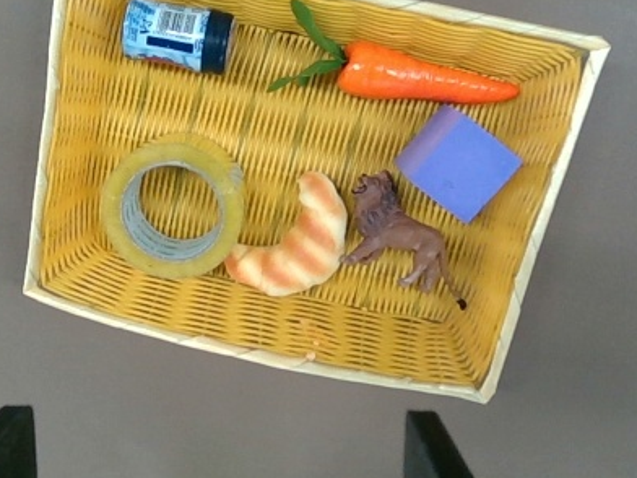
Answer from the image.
The picture puts point (301, 122) at a depth of 50.9 cm.
The distance from the camera to point (177, 387) exceeds that to point (77, 278) by 7.7 cm.
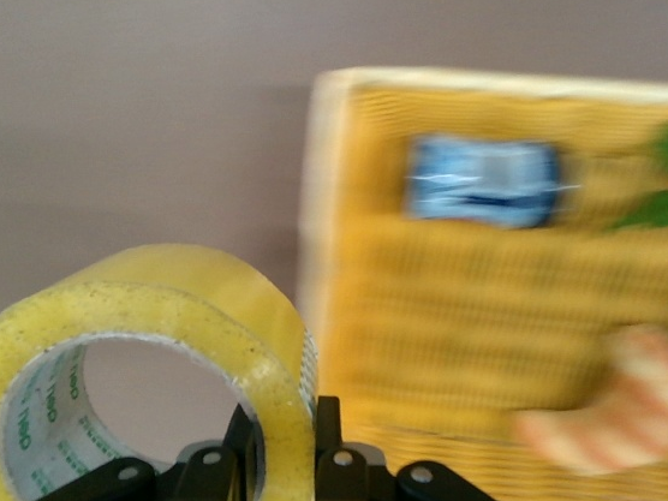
The picture puts point (227, 176) at a depth of 28.9 cm.
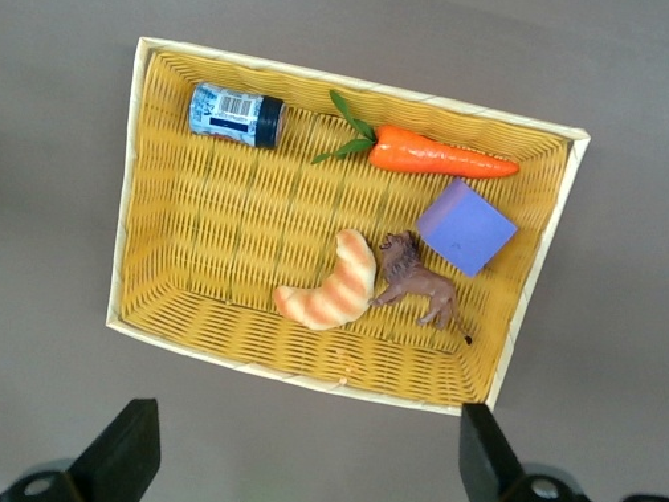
The picture puts point (266, 88) at a depth of 45.2 cm.
